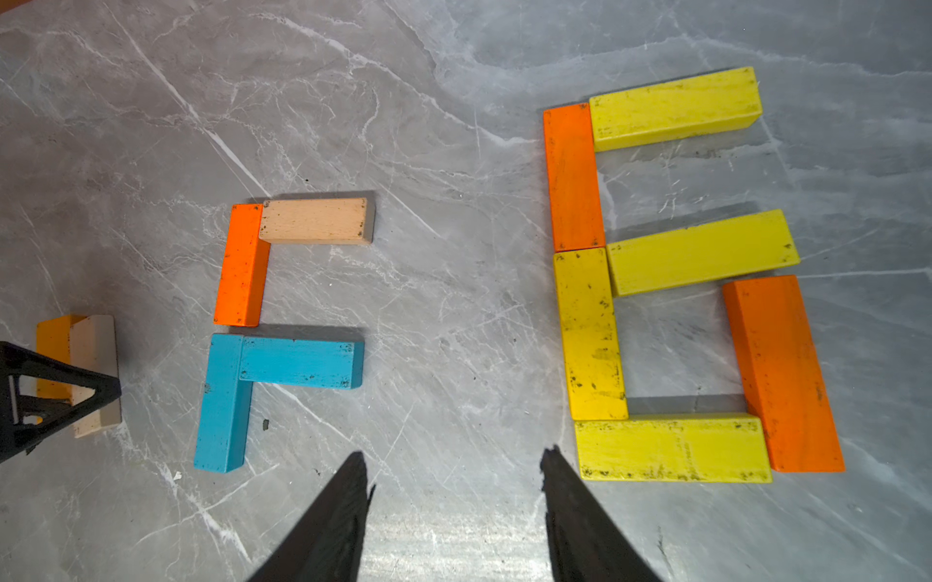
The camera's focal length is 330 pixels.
How far left/right, up/down and in/out from the fingertips is the yellow plank near (707,104)?
A: right by 0.146 m; down by 0.091 m; forward by 0.154 m
B: left by 0.146 m; up by 0.091 m; forward by 0.154 m
C: right by 0.146 m; up by 0.091 m; forward by 0.154 m
D: left by 0.146 m; down by 0.091 m; forward by 0.154 m
C
hmm, the orange block near (778,360)... left of my hand or right?
A: left
B: right
B
How far is the orange block near (778,360) beyond where the jaws currently end, along the gripper axis?
A: 0.071 m
B: 0.047 m
A
